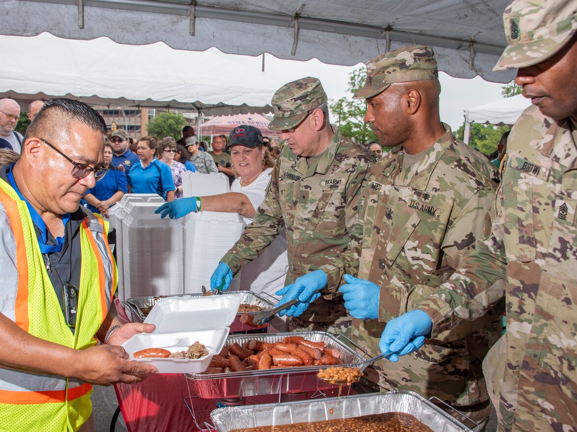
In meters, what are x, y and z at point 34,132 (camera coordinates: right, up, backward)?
(-0.78, 0.26, -1.52)

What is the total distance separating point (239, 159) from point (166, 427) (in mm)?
2303

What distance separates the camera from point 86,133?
1.54 meters

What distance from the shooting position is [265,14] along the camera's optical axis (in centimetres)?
386

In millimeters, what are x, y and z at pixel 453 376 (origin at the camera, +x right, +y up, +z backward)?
(663, -643, -2002)

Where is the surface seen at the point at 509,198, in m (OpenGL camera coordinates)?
(0.69, 0.05, -1.59)

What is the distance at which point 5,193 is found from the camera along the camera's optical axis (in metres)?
1.47

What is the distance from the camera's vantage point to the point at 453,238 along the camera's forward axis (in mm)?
1963

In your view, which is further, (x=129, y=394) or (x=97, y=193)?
(x=97, y=193)

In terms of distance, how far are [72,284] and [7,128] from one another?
17.3 ft

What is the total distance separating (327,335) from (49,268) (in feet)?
4.15

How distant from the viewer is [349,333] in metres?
2.79

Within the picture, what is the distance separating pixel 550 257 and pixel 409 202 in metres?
0.73

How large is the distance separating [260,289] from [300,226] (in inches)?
36.9

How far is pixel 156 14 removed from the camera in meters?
3.77

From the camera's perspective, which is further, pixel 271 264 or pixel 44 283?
pixel 271 264

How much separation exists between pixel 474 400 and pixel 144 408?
4.56 ft

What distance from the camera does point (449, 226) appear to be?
6.56ft

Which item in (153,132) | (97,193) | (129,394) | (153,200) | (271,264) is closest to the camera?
(129,394)

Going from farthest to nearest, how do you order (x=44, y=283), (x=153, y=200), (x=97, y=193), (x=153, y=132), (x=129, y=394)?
(x=153, y=132), (x=97, y=193), (x=153, y=200), (x=129, y=394), (x=44, y=283)

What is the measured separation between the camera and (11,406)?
4.68 feet

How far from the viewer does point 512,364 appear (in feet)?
5.01

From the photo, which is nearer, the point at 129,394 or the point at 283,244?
the point at 129,394
